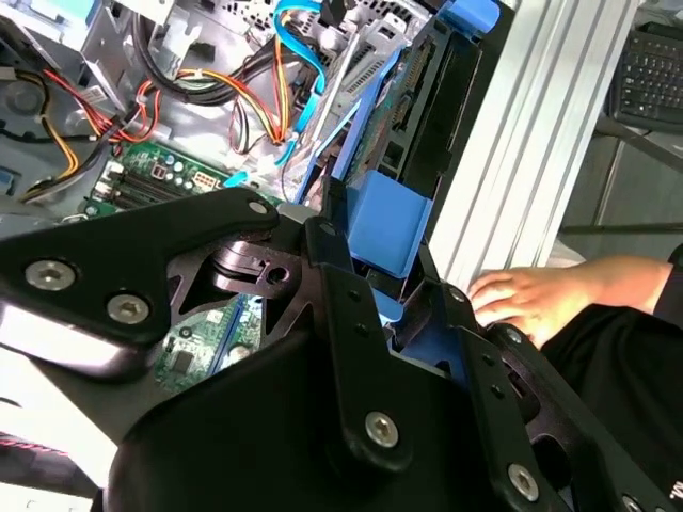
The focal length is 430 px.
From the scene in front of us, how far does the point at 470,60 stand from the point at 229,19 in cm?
33.7

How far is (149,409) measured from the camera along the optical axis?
66mm

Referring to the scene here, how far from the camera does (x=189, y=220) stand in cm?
9.3

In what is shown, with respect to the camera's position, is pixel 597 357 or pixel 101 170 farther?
pixel 597 357

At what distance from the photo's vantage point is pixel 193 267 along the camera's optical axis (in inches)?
3.65

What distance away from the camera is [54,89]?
37.1 cm

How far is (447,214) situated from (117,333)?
488mm

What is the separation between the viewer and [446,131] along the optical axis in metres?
0.161

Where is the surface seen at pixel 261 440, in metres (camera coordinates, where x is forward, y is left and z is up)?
(0.062, 0.011, -0.027)

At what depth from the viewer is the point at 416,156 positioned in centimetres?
15.6

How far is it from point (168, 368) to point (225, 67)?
0.304m

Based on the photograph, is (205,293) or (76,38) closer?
(205,293)

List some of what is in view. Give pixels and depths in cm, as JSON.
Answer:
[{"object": "disk", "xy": [387, 229], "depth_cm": 14.2}]

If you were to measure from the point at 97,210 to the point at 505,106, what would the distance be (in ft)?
1.589

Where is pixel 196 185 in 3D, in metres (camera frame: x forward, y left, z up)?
(0.401, 0.135, 0.066)

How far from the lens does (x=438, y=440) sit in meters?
0.076

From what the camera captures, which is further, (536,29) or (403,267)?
(536,29)

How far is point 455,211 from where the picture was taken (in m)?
0.521
